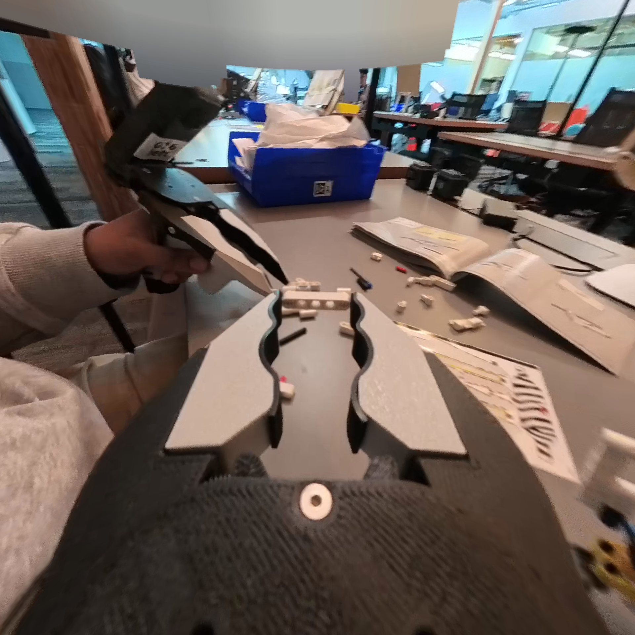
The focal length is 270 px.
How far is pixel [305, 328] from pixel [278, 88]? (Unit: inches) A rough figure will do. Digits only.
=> 182
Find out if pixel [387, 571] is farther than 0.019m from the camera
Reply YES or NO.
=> YES
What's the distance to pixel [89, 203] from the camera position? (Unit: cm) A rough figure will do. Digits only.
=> 237
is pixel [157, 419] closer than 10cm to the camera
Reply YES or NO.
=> YES
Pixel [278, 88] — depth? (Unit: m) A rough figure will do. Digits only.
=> 3.64
